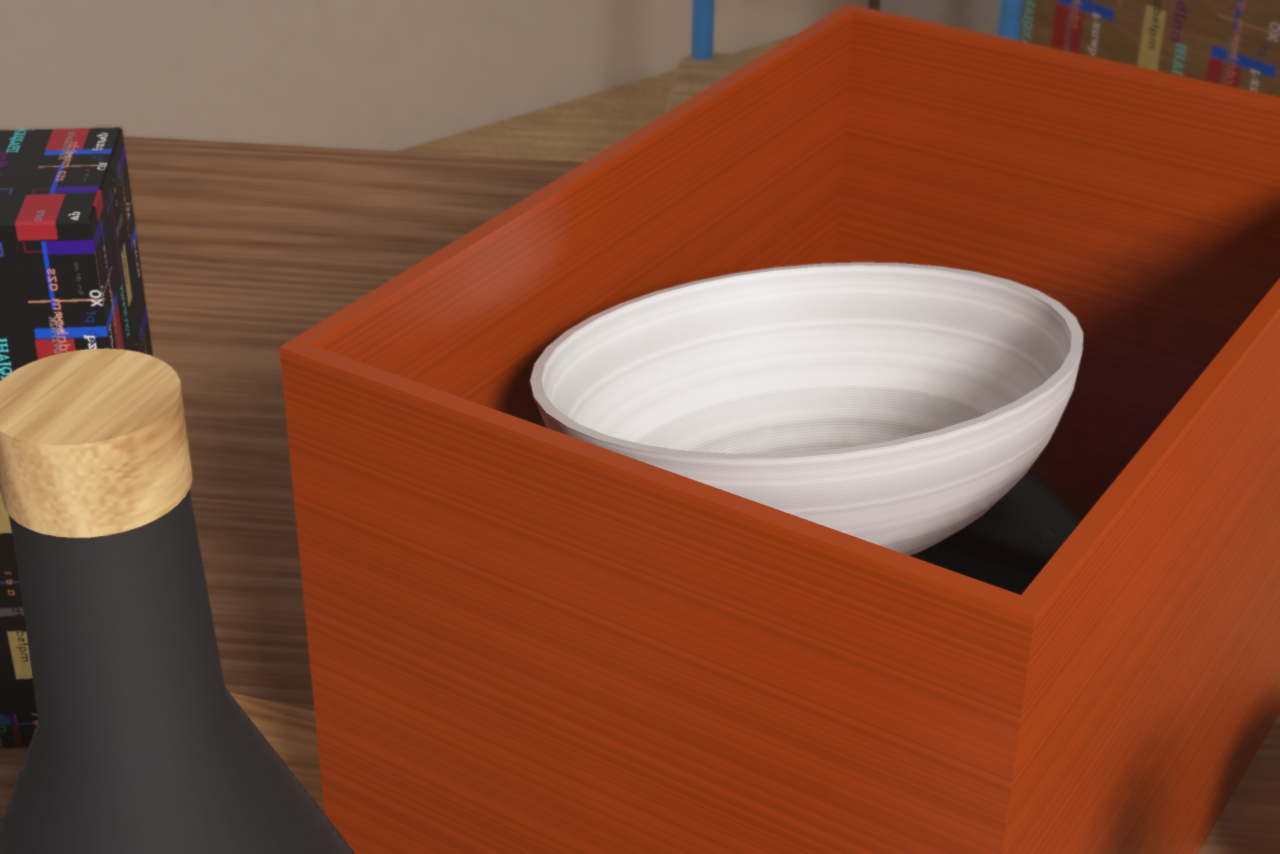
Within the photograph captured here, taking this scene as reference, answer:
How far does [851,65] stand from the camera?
71.3cm

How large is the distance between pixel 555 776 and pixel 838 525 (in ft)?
0.320

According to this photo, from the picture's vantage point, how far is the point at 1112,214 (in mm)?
683

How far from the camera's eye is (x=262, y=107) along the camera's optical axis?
320.4 cm

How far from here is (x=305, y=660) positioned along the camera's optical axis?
74.2 centimetres

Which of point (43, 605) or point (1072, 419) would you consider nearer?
point (43, 605)

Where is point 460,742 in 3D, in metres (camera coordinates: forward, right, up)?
(0.523, -0.047, -0.083)

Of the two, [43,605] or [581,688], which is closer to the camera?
[43,605]

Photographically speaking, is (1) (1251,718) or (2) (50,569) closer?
(2) (50,569)

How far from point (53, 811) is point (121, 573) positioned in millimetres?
51

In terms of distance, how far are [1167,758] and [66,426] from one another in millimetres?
362

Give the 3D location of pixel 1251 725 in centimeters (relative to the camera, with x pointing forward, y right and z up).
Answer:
(67.4, 20.6, -10.1)

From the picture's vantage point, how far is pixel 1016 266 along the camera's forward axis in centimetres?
71.2

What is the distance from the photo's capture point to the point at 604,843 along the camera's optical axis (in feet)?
1.670

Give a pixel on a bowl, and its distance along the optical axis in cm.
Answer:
[827, 390], 60.2 cm

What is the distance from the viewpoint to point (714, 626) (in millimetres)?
453

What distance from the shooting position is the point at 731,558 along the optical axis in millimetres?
441

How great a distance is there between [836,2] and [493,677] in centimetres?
357.6
